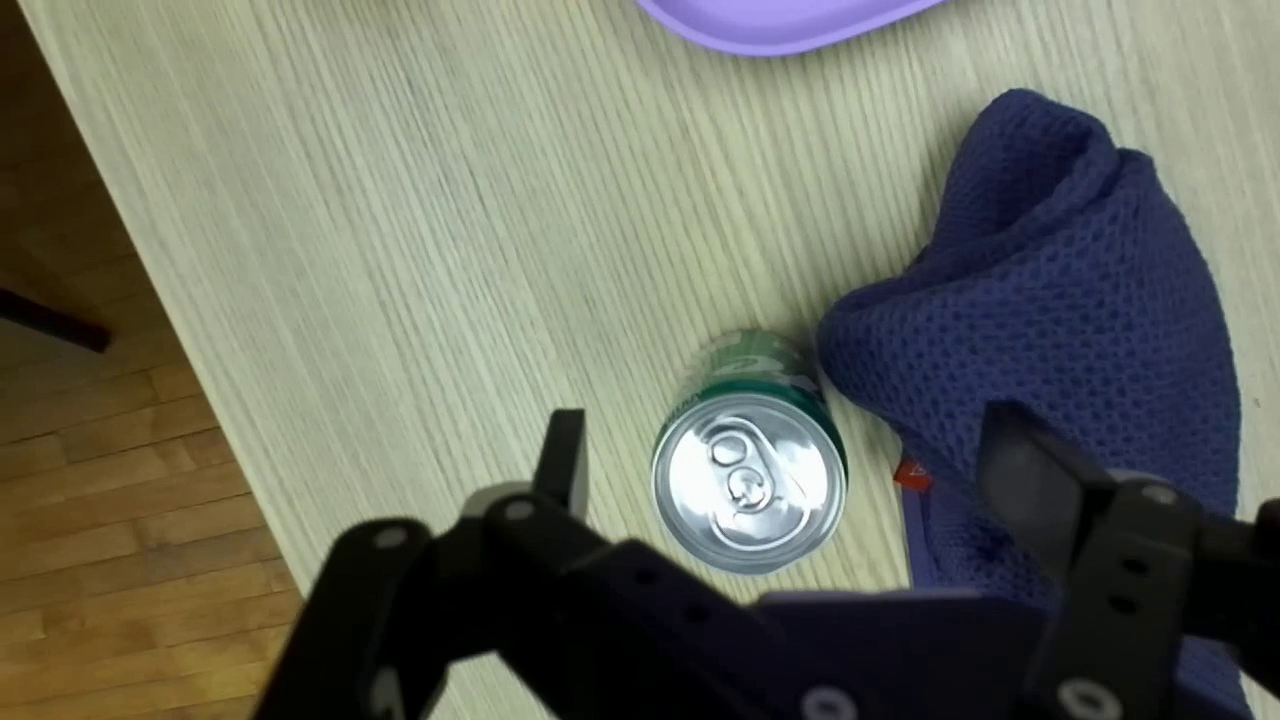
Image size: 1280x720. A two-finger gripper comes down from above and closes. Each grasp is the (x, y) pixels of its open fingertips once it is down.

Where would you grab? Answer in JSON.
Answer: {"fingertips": [[630, 446], [870, 448]]}

